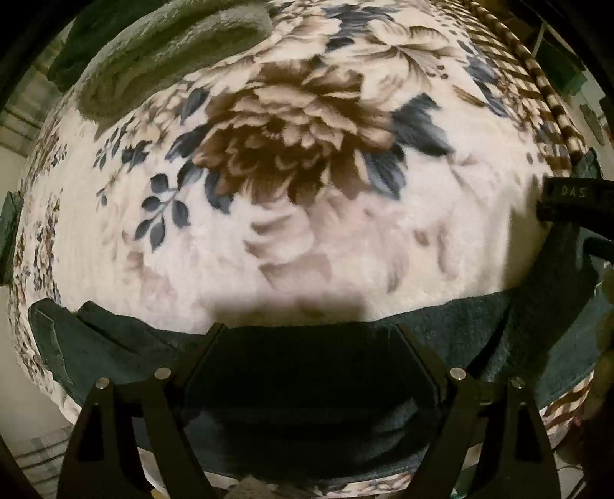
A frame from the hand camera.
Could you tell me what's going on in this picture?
A black two-jawed gripper is held over a cream blanket with a flower print, with a dark piece of fabric spread beneath the jaws and a folded fuzzy grey-green cloth near the top left.
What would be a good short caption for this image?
A gripper hovers above dark fabric lying on a flower-patterned blanket.
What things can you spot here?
Floral blanket, dark fabric, folded fuzzy cloth, black gripper jaws
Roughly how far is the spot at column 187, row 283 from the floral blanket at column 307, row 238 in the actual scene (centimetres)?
Approximately 9 cm.
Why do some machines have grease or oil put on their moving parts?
It reduces friction and wear so the parts move smoothly.
